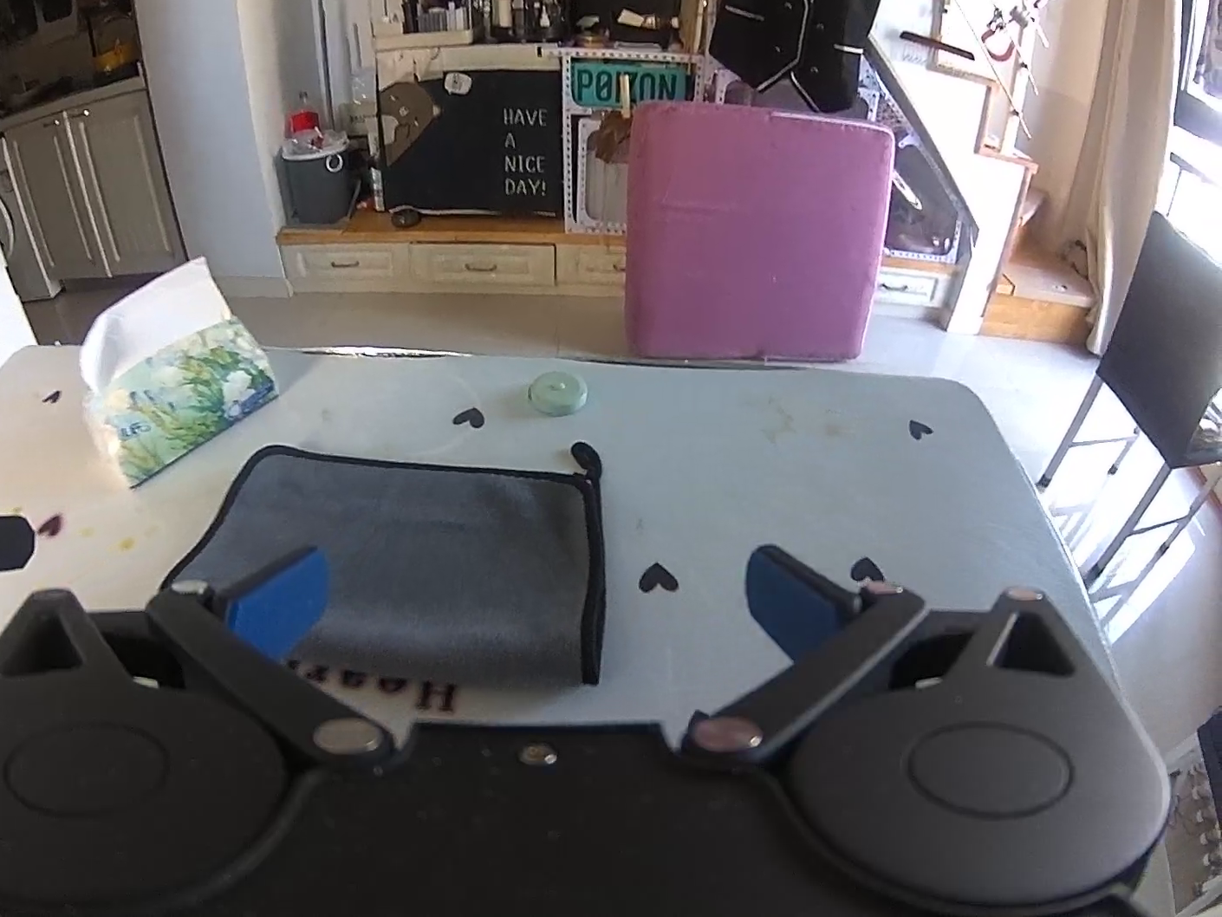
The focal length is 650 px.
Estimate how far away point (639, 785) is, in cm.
5.0
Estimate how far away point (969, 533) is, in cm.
43.9
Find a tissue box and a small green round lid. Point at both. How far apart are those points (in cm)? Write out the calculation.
Tissue box: at (155, 406), depth ~ 48.7 cm
Small green round lid: at (555, 394), depth ~ 57.9 cm
Gap across the image ~ 34.7 cm
Depth gap = 57.9 - 48.7 = 9.2 cm
Straight-line distance = sqrt(gap across the image**2 + depth gap**2) = sqrt(34.7**2 + 9.2**2) = 35.9 cm
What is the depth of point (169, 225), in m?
2.145
